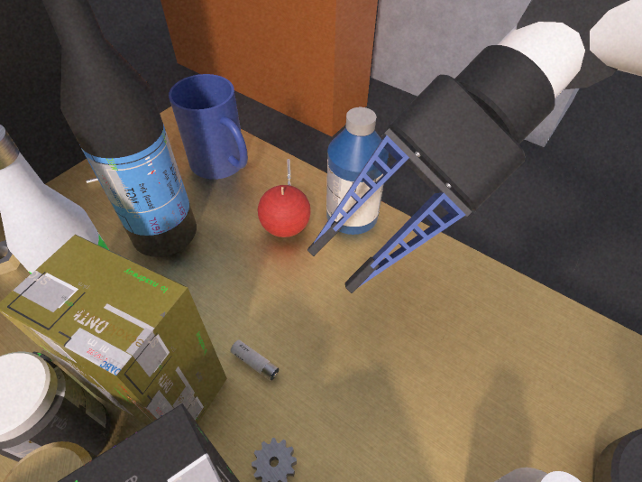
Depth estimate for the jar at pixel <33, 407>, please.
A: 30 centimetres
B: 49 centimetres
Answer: A
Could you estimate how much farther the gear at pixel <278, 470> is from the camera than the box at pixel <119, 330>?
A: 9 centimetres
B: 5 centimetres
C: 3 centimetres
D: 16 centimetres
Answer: A
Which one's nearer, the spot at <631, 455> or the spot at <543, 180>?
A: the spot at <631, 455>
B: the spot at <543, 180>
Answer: A
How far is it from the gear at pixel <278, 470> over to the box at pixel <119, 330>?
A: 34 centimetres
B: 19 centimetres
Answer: B
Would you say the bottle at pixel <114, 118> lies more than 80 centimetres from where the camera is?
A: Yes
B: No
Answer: B
